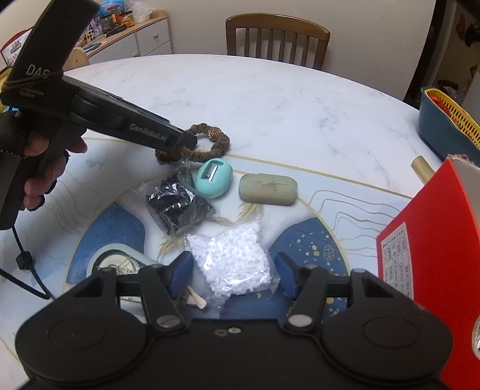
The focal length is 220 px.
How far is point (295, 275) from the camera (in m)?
0.100
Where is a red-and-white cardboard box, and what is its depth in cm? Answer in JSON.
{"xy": [422, 238], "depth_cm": 11.0}
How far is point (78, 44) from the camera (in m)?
0.552
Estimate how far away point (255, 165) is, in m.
0.226
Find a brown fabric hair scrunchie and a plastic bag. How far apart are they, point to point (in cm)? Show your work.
Brown fabric hair scrunchie: at (220, 146), depth ≈ 22.4 cm
Plastic bag: at (234, 263), depth ≈ 14.9 cm
Gap across the image ≈ 10.1 cm
Depth gap = 22.4 - 14.9 = 7.5 cm
Distance = √(gap across the image² + depth gap²) = √(10.1² + 7.5²) = 12.6 cm
